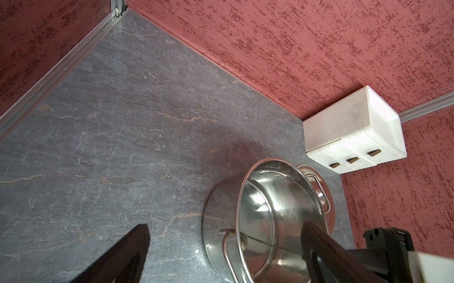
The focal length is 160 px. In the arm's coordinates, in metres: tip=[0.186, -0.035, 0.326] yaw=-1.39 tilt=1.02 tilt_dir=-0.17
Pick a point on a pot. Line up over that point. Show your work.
Pot: at (221, 203)
Spot straight below the gripper: (152, 226)
Error right in the picture ≈ 0.120 m
Error up in the picture ≈ 0.042 m
Picture right, in the arm's axes = (cos(yaw), sin(yaw)) = (cos(-1.39), sin(-1.39)) = (0.180, -0.984)
Picture up, in the arm's axes = (-sin(yaw), cos(yaw)) = (0.984, 0.180)
Move = error right · picture right + error up · picture up = 0.120 · (0.180, -0.984) + 0.042 · (0.984, 0.180) = (0.063, -0.111) m
Goal = tip + move = (0.186, -0.035) + (0.063, -0.111) = (0.249, -0.146) m
Length of the move = √(0.063² + (-0.111)²) = 0.128 m
Lined up before the move (within 0.02 m)? 0.128 ≥ 0.02, so no
